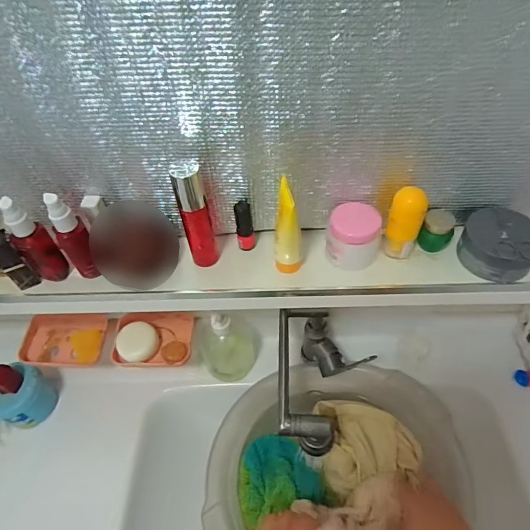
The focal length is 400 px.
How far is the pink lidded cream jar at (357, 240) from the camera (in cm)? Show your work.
Edges: (353, 201), (353, 271)
Real span ≈ 8.1 cm
Span in the image = 271 - 201 = 70 px
Distance from the camera = focal length * real span / span in the image = 400 * 8.1 / 70 = 46.3 cm
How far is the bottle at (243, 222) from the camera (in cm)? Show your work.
Edges: (240, 200), (249, 250)
Real span ≈ 6.3 cm
Span in the image = sqrt((249 - 240)^2 + (250 - 200)^2) = 51 px
Distance from the camera = focal length * real span / span in the image = 400 * 6.3 / 51 = 49.4 cm
